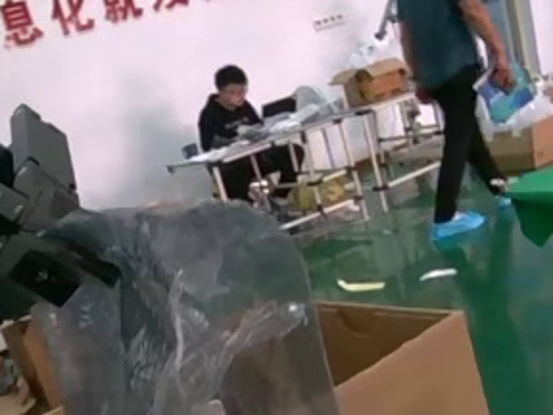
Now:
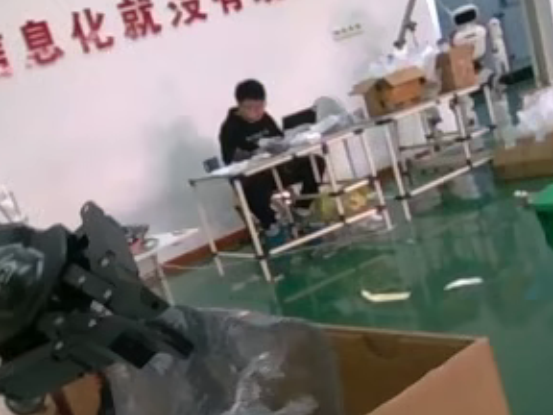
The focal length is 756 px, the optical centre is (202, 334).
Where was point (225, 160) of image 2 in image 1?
[204, 147]
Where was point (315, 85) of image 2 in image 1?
[296, 74]
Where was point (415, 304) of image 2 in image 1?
[390, 295]
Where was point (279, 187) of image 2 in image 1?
[257, 175]
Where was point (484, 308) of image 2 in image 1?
[458, 299]
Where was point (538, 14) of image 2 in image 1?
[518, 10]
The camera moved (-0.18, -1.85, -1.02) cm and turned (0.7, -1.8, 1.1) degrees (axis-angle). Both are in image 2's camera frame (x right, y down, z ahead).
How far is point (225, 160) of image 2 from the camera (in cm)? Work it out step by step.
In image 1: (204, 147)
Lens distortion: small
With the camera's turn undone = (204, 147) rotated by (-0.7, 1.8, -1.1) degrees = (224, 156)
Shift in y = 156 - 160 = -4 px, too small to triangulate
Depth by eye: about 499.3 cm
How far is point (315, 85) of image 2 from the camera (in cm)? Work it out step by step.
In image 1: (296, 74)
Lens distortion: small
With the camera's turn undone = (296, 74) rotated by (-0.7, 1.8, -1.1) degrees = (315, 81)
Shift in y = 81 - 85 = -4 px, too small to triangulate
Depth by eye: about 569.4 cm
